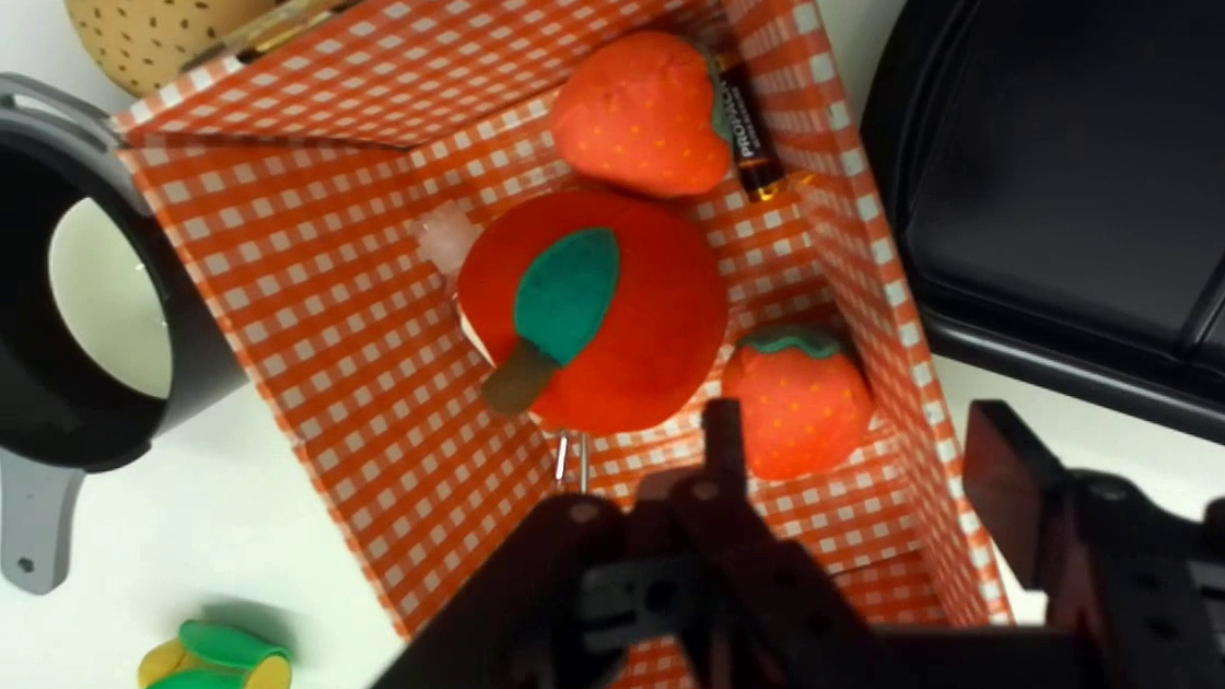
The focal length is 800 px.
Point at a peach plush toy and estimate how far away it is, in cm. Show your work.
Pixel: (666, 319)
Edge pixels: (562, 191), (626, 432)
Size in the image = √((626 - 562)² + (432 - 191)²) = 249 px
True size ≈ 7.5 cm
Depth = focal length × true size / size in the image = 800 × 7.5 / 249 = 24.1 cm
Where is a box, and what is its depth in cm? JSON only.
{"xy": [263, 276], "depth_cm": 23.8}
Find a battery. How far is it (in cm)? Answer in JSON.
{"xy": [755, 144], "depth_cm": 25.9}
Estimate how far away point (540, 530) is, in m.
0.113
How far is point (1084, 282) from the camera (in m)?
0.273
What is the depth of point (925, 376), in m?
0.192
